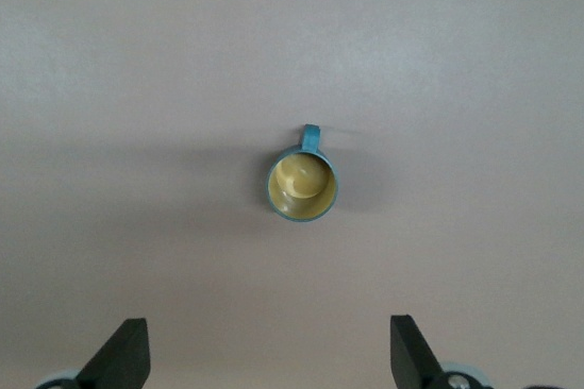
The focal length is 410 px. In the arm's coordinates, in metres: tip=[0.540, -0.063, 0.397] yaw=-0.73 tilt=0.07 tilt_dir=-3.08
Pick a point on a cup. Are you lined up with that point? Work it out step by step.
Cup: at (301, 186)
Going straight down, the gripper lands at: (300, 170)
Error right in the image ~ 0.001 m
Error up in the image ~ -0.022 m
Image right, in the arm's axes = (cos(yaw), sin(yaw)) = (cos(-0.73), sin(-0.73)) = (0.745, -0.667)
Image up, in the arm's axes = (-sin(yaw), cos(yaw)) = (0.667, 0.745)
Move = error right * image right + error up * image up = 0.001 * (0.745, -0.667) + (-0.022) * (0.667, 0.745) = (-0.014, -0.017) m
New position = tip + move = (0.540, -0.063) + (-0.014, -0.017) = (0.526, -0.080) m
Length of the move = sqrt((-0.014)**2 + (-0.017)**2) = 0.022 m
Lined up (within 0.02 m)? 0.022 >= 0.02, so no
